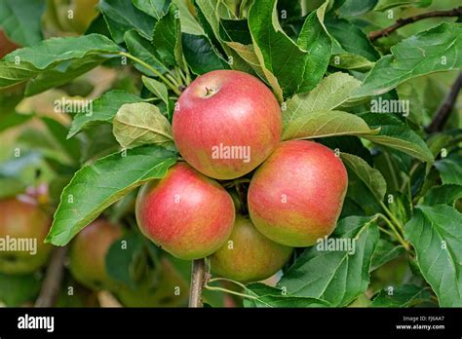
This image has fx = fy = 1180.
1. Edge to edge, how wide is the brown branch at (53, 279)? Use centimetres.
1.7 cm.
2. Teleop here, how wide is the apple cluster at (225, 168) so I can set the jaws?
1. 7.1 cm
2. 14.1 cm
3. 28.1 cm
2
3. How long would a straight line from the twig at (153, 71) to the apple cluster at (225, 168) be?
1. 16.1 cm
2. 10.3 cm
2
